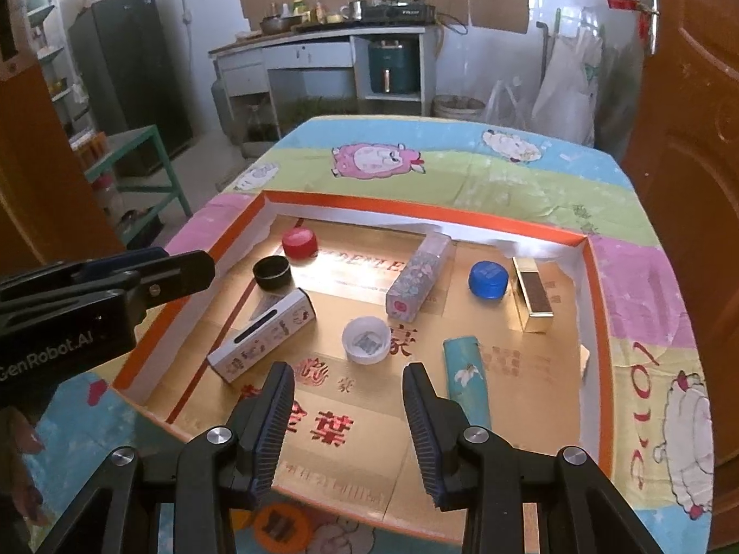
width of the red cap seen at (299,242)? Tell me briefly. Around 30 mm across.
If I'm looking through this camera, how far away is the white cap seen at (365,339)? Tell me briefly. Approximately 209 mm.
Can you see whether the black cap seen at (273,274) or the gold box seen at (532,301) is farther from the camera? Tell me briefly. the black cap
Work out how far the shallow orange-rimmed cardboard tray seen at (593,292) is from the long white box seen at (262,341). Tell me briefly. It's about 232 mm.
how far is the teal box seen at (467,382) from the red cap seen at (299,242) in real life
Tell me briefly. It's about 174 mm.
